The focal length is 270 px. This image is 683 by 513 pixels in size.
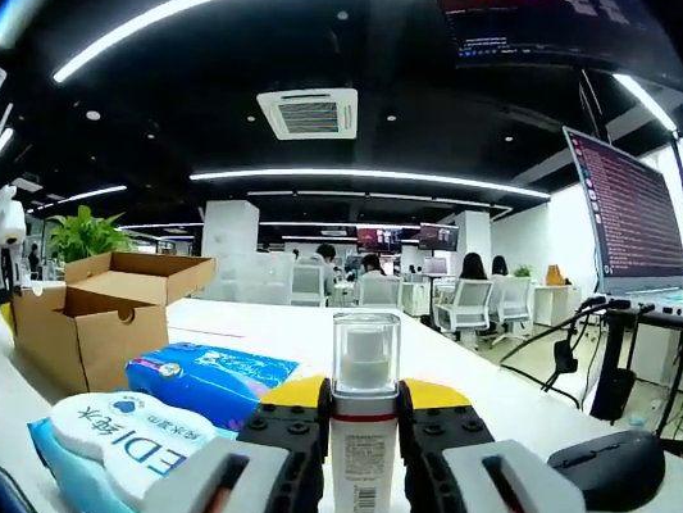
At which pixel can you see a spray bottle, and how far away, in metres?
(363,445), 0.089 metres

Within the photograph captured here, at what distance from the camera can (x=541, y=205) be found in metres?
4.193

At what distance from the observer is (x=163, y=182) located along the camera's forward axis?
403.5 centimetres

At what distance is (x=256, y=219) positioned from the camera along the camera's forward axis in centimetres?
519.2

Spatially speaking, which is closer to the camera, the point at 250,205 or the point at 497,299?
the point at 497,299

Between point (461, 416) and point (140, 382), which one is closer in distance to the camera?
point (461, 416)

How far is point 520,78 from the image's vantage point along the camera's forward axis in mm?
1739

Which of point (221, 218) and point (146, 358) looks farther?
point (221, 218)

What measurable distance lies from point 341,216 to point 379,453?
5.064 meters

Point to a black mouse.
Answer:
(602,470)

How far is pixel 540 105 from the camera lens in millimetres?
2023

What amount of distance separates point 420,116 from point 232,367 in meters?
3.114

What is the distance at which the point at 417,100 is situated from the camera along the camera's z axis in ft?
7.814

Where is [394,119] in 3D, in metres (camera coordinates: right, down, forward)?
(0.582, -1.554, 2.750)

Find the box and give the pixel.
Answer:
[101, 312]

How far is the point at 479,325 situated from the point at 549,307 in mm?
1937

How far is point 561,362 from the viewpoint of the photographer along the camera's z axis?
0.214 m

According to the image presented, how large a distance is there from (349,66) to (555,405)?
2558 mm

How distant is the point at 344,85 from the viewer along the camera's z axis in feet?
7.198

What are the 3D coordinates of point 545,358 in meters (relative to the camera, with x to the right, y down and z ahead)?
(2.127, 1.077, 2.089)
